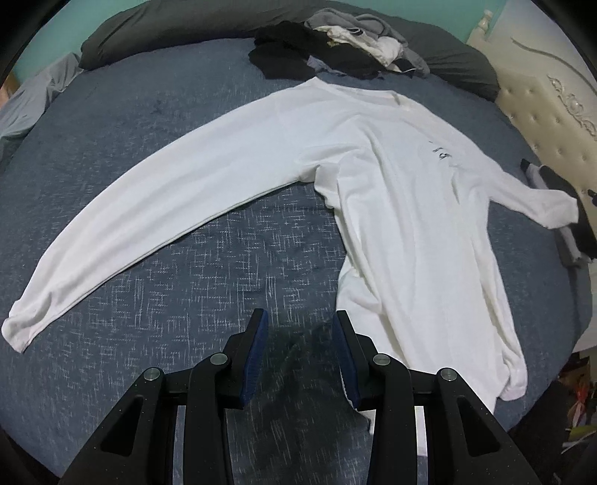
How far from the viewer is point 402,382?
6.3 centimetres

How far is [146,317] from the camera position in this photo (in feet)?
0.582

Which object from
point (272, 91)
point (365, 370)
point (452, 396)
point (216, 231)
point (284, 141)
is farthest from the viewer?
point (272, 91)

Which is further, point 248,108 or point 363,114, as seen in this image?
point 363,114

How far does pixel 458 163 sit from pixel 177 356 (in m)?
0.547

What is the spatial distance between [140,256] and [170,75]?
0.463 m

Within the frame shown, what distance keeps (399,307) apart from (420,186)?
0.646 feet

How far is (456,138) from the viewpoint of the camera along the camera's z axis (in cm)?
40.6

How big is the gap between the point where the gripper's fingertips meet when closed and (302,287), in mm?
93

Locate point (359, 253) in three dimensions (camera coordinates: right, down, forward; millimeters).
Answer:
(64, 2, 240)

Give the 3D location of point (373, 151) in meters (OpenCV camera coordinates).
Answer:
(0.116, -0.155, 0.322)

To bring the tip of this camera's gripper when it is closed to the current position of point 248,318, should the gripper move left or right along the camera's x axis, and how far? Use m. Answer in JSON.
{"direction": "left", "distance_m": 0.046}

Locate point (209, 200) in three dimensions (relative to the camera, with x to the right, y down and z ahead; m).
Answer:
(-0.096, -0.056, 0.232)

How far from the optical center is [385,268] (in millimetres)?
239

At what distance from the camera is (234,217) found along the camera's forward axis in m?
0.236

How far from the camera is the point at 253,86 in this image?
0.357 meters

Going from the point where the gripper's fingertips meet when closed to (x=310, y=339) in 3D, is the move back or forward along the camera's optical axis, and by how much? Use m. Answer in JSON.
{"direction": "forward", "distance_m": 0.071}

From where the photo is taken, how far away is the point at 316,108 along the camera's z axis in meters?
0.336

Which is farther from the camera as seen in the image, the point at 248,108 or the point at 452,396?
the point at 248,108

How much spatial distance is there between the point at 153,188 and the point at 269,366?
22.6 centimetres

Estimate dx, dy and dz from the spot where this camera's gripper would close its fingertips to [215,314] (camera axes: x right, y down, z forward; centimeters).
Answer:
(-7.6, 2.3, 6.6)

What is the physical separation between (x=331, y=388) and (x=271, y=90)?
1.542 ft

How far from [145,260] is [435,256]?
34.1 centimetres

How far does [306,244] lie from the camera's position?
24.3 centimetres

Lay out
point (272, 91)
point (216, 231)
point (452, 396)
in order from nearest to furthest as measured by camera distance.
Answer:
point (452, 396), point (216, 231), point (272, 91)

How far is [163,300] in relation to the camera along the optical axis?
19.1 centimetres
